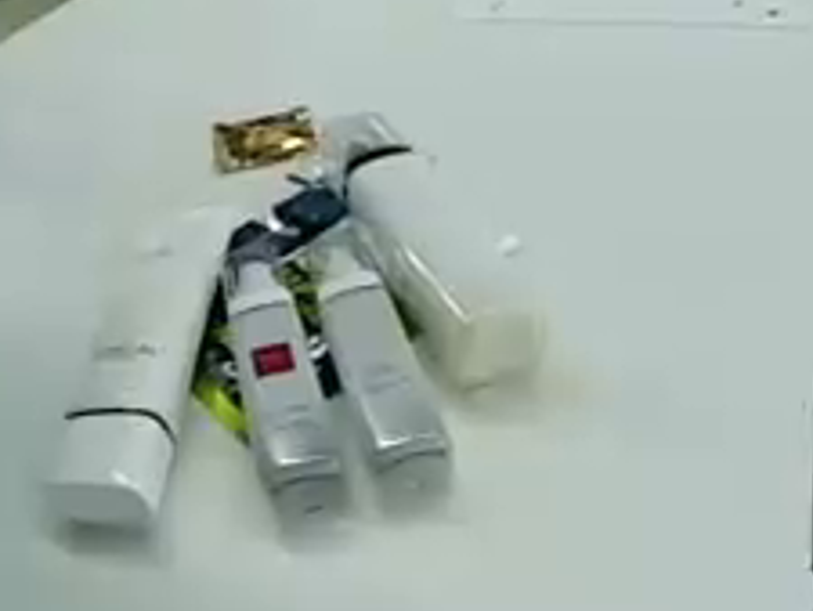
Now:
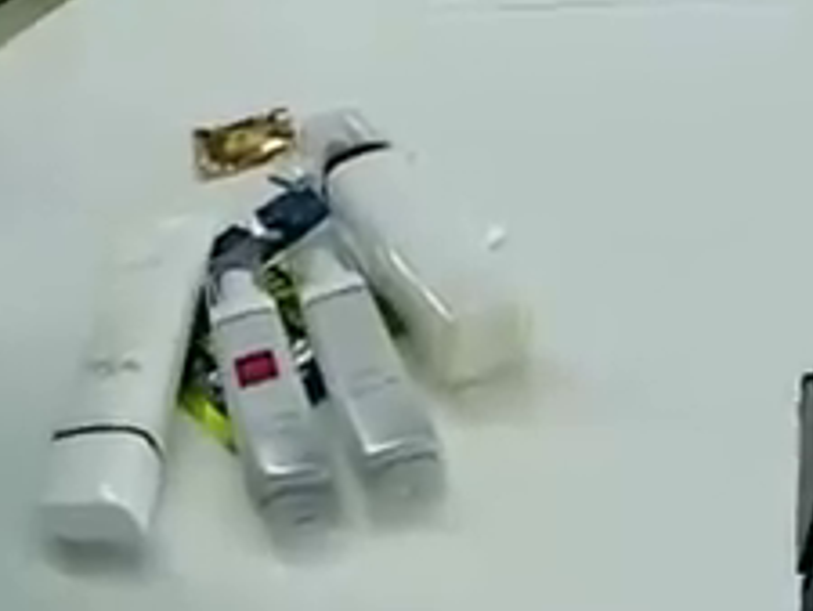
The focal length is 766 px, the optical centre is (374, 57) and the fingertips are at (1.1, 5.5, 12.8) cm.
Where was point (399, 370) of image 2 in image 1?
[413, 368]
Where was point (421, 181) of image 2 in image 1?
[441, 185]
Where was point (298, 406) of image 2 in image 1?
[311, 399]
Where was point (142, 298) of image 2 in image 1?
[158, 285]
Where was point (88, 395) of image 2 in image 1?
[102, 378]
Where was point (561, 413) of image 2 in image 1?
[573, 417]
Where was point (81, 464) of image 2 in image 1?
[93, 445]
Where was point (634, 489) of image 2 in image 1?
[641, 494]
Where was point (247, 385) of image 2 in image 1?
[262, 376]
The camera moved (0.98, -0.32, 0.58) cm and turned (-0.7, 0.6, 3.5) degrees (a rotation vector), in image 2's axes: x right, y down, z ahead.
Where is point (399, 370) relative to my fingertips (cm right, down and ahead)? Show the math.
In image 1: (413, 368)
Lens distortion: too large to triangulate
Depth by eye ≈ 25.1 cm
Right of the camera ≈ 0.9 cm
Down from the camera ≈ 10.9 cm
From the fingertips = (right, down, depth) − fingertips = (0.9, 10.9, 25.1) − (1.1, 5.5, 12.8) = (-0.2, 5.4, 12.3) cm
If I closed now, would that point be between the fingertips? no
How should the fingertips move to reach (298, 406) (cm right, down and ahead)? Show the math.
In image 1: (311, 399)
Lens distortion: too large to triangulate
Depth by eye ≈ 24.1 cm
Right of the camera ≈ -2.6 cm
Down from the camera ≈ 11.9 cm
From the fingertips = (right, down, depth) − fingertips = (-2.6, 11.9, 24.1) − (1.1, 5.5, 12.8) = (-3.7, 6.4, 11.3) cm
If I closed now, would that point be between the fingertips? no
